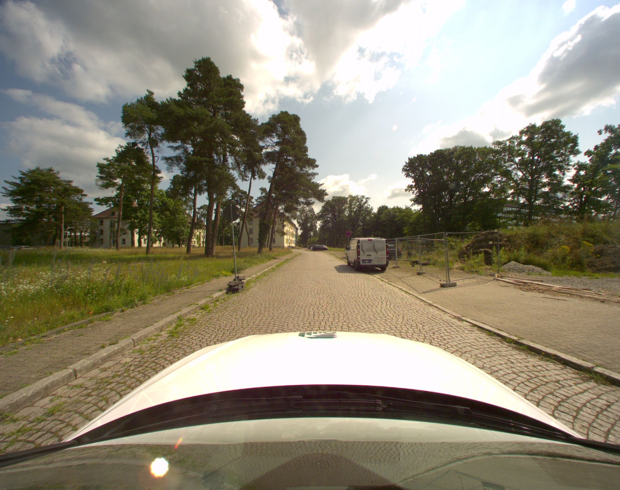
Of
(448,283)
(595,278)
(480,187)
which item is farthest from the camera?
(480,187)

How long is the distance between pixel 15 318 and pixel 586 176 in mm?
67275

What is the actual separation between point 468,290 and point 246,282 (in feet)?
26.0

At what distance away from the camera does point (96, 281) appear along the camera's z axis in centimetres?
546

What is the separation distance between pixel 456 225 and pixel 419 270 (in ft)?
200

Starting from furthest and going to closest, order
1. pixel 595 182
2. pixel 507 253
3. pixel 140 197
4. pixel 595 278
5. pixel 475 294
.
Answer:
pixel 140 197 > pixel 595 182 > pixel 507 253 > pixel 595 278 > pixel 475 294

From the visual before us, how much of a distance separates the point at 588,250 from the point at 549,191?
4460 centimetres

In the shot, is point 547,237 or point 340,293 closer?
point 340,293

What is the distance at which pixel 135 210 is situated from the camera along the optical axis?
4756 cm

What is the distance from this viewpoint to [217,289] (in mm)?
7699

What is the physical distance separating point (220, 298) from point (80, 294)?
2947 mm

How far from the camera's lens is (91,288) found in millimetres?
5227

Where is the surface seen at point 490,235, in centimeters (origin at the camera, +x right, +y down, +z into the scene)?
(1197, -53, 1576)

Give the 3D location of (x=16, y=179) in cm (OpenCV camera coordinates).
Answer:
(-7111, -1505, 5542)

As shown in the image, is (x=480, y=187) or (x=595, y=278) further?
(x=480, y=187)

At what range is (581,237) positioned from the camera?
13435 millimetres

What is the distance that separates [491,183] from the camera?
6137cm

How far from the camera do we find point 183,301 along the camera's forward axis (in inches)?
236

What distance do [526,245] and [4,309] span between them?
20.8 m

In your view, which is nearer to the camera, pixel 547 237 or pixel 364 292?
pixel 364 292

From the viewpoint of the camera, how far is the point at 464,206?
191 feet

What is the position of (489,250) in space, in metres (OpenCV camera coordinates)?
(11.30, 0.45, 14.97)

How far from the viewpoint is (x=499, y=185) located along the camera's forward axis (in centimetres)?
5293
